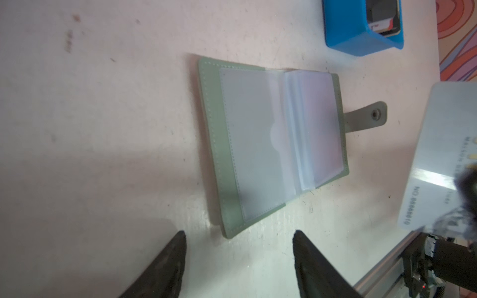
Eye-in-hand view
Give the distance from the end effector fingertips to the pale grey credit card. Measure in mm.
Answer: 125
